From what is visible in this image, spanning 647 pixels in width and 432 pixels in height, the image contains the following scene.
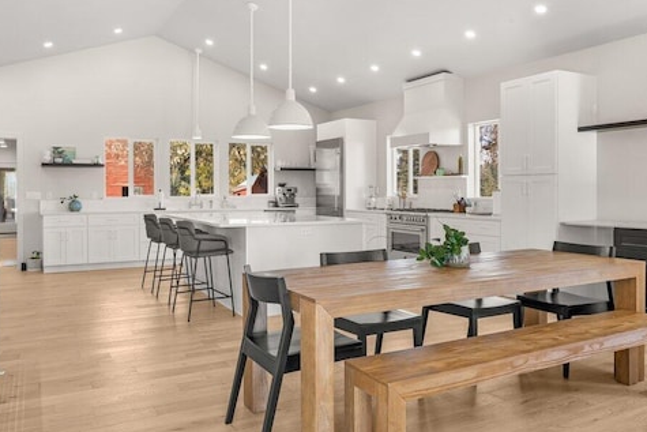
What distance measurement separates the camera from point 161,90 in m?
9.18

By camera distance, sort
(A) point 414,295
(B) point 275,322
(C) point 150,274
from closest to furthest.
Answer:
1. (A) point 414,295
2. (B) point 275,322
3. (C) point 150,274

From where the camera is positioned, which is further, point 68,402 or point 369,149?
point 369,149

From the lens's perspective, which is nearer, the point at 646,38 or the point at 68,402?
the point at 68,402

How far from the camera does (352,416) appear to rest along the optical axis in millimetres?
2526

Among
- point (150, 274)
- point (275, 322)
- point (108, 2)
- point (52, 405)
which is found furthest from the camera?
point (150, 274)

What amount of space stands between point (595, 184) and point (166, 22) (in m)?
6.27

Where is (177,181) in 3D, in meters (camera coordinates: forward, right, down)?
(9.38, -2.44, -0.57)

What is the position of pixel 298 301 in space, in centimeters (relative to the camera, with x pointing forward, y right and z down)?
(262, -11, 40)

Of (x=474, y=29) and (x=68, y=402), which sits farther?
(x=474, y=29)

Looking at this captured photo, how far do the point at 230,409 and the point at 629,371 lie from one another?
7.72ft

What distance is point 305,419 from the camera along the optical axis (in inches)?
99.5

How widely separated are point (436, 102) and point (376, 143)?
77.0 inches

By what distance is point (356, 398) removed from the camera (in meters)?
2.51

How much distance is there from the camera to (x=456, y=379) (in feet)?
8.01

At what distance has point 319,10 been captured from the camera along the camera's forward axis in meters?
6.54

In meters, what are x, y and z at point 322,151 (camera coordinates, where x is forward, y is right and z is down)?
(9.54, -0.02, -1.10)

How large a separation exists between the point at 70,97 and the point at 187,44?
1999 mm

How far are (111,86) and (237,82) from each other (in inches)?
81.7

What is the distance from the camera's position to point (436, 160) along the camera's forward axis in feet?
25.6

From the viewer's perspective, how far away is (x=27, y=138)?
8430mm

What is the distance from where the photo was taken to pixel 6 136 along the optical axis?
8.26m

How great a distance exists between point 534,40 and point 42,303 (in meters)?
5.88
